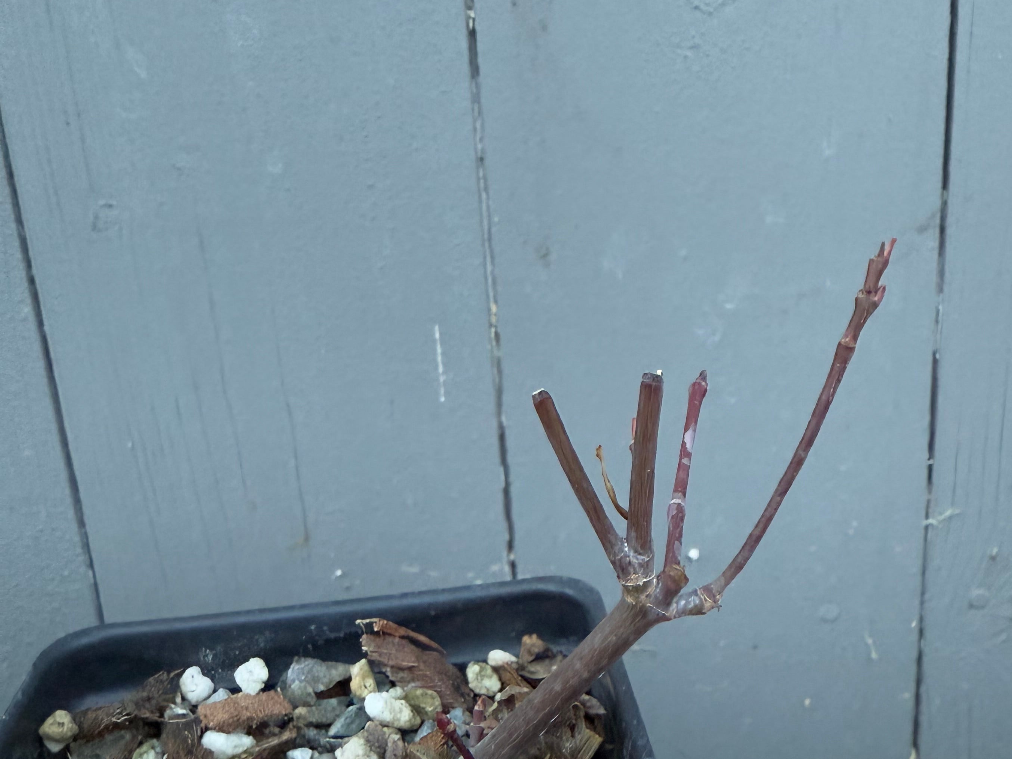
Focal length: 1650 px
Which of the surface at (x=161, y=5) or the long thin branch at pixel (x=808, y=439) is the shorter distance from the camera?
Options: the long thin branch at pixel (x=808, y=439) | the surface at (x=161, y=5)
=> the long thin branch at pixel (x=808, y=439)
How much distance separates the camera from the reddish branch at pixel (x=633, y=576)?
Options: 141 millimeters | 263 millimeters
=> 263 millimeters
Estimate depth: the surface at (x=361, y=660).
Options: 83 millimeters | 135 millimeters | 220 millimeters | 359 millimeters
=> 359 millimeters
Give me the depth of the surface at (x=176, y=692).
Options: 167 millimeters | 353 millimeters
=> 353 millimeters
